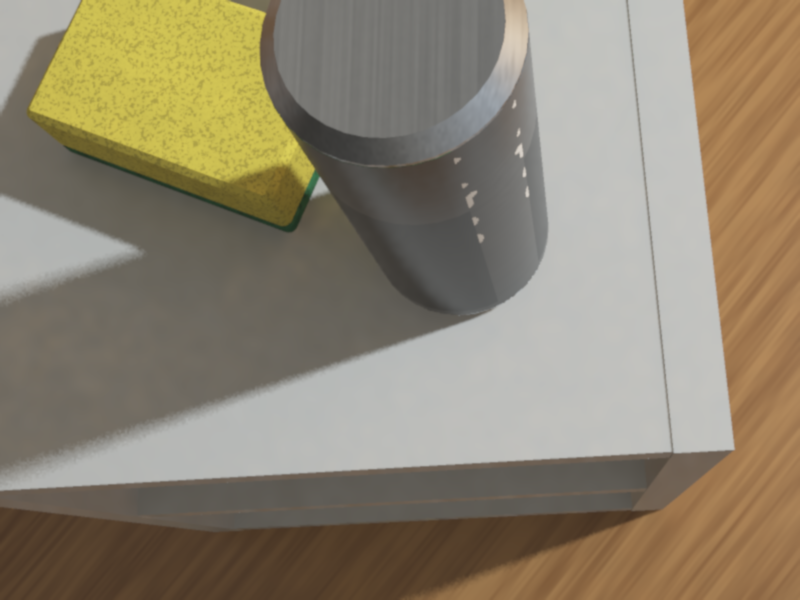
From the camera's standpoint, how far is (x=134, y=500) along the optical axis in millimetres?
478

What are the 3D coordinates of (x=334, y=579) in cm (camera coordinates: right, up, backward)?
(-3.6, -15.4, -61.5)

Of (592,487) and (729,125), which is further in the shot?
(729,125)

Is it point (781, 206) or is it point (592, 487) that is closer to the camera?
point (592, 487)

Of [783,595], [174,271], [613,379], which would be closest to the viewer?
[613,379]

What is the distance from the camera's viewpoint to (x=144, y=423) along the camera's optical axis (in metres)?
0.343

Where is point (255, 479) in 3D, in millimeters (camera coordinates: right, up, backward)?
(-45, -56, -345)

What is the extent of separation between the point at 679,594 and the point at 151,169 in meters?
0.384

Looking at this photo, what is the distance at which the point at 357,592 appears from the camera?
0.611 m

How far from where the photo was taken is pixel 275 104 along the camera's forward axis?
216 millimetres

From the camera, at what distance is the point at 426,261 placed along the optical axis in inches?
10.81

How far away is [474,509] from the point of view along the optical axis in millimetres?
595

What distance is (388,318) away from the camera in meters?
0.338

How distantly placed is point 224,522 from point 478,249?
36.9 cm

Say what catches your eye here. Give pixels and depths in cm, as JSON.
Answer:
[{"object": "sponge", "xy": [176, 104], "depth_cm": 33.2}]

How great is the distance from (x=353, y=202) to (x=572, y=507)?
1.258 ft

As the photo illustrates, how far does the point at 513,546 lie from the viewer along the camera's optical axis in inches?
23.77

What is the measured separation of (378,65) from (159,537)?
1.577 feet
